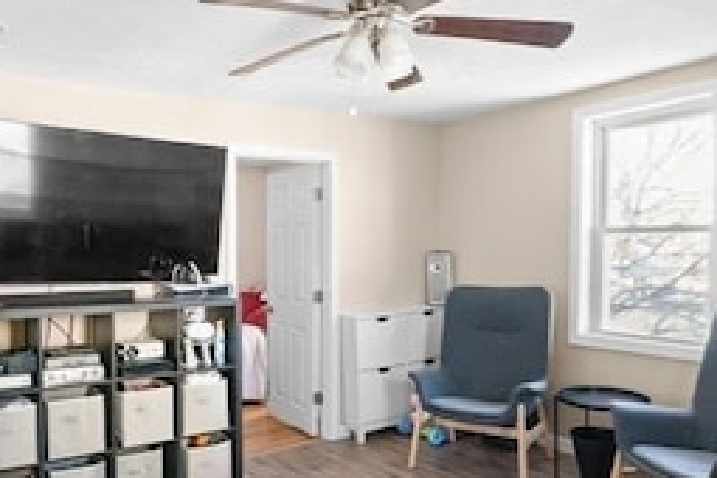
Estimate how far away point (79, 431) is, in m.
3.064
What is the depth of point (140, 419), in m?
3.238
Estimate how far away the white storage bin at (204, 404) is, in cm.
342.2
